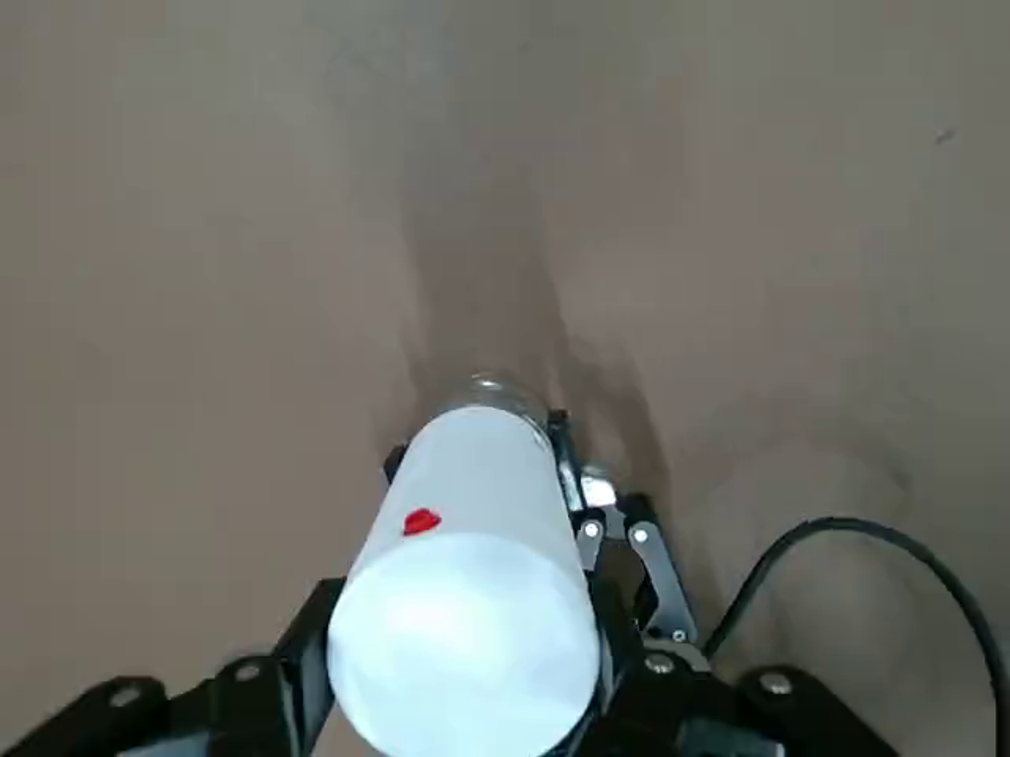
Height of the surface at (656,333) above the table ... 0 inches
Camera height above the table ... 11 inches
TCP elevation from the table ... 6 inches
